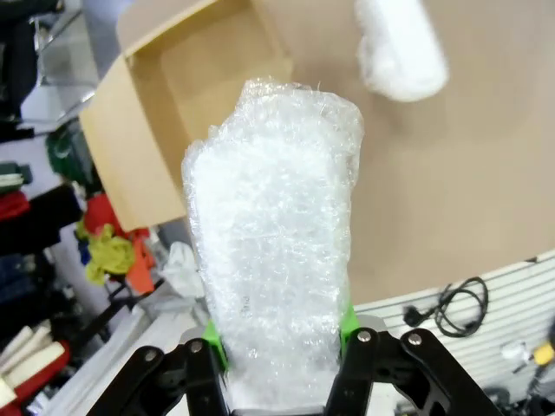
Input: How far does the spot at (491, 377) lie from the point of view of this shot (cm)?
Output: approx. 63.0 cm
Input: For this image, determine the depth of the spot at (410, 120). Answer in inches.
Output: approx. 15.0 in
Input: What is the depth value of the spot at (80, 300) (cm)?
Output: approx. 199.9 cm
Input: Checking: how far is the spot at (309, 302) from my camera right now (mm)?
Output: approx. 107 mm
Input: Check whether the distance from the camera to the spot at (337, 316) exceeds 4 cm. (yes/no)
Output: yes
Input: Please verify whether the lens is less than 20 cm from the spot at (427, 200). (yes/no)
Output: no
